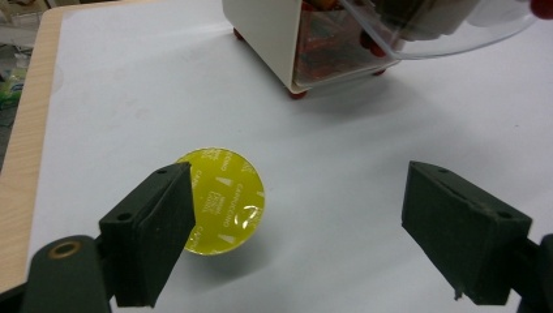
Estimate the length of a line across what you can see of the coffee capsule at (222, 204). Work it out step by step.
Real size ≈ 5.1 cm
Edge pixels: (218, 149), (227, 251)
Apparent size = √((227 - 218)² + (251 - 149)²) = 102 px
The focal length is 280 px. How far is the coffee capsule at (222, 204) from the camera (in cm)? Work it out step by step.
Distance from the camera = focal length · real size / apparent size = 280 · 5.1 / 102 = 14.0 cm
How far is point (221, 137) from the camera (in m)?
0.217
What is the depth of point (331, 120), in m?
0.235
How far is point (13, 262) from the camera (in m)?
0.159
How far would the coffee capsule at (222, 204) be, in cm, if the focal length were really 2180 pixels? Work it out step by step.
Distance from the camera = focal length · real size / apparent size = 2180 · 5.1 / 102 = 109.0 cm
